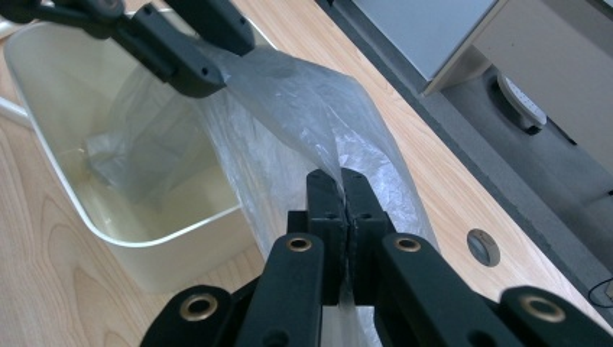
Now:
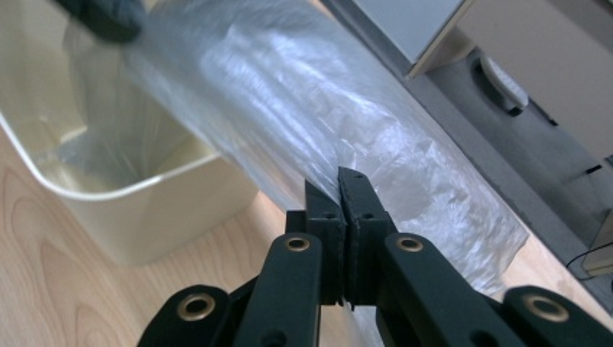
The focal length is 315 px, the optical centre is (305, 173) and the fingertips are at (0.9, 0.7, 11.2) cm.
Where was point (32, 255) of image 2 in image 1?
[66, 280]
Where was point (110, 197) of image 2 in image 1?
[152, 244]
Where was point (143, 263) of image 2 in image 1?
[168, 291]
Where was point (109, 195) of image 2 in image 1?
[150, 243]
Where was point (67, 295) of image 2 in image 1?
[96, 321]
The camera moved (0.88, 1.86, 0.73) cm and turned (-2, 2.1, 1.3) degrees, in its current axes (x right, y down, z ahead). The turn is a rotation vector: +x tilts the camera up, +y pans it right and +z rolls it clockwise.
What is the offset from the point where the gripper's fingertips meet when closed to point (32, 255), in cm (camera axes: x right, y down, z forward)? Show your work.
In image 1: (66, 280)
Lens distortion: small
With the camera's turn undone = (66, 280) rotated by (2, -2.1, -1.3) degrees = (53, 276)
Disparity in x = 53 - 32 = 21 px
Pixels from centre = 53 - 305 = -252 px
Depth = (focal length * move right - pixels from centre * move ahead) / disparity = (315 * 0.88 - (-252) * 0.73) / 21 = (277.2 - (-183.96)) / 21 = 461.16 / 21 = 22.0 cm
Right of the camera ≈ -19.2 cm
Down from the camera ≈ 5.8 cm
Offset = (right, down, depth) - fingertips = (-19.2, 5.8, 22.0) - (0.9, 0.7, 11.2) = (-20.1, 5.1, 10.8) cm
Between the fingers? no
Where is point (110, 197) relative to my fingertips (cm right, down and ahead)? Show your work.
In image 1: (152, 244)
Lens distortion: small
With the camera's turn undone = (152, 244) rotated by (2, -2.1, -1.3) degrees = (140, 237)
Disparity in y = 237 - 197 = 40 px
Pixels from centre = 237 - 173 = 64 px
Depth = (focal length * move down - pixels from centre * move ahead) / disparity = (315 * 1.86 - 64 * 0.73) / 40 = (585.9 - 46.72) / 40 = 539.18 / 40 = 13.5 cm
Right of the camera = (x - centre x) * depth / focal length = (110 - 305) * 13.5 / 315 = -8.4 cm
Down from the camera = (y - centre y) * depth / focal length = (197 - 173) * 13.5 / 315 = 1.0 cm
Offset = (right, down, depth) - fingertips = (-8.4, 1.0, 13.5) - (0.9, 0.7, 11.2) = (-9.3, 0.3, 2.3) cm
Between the fingers? no
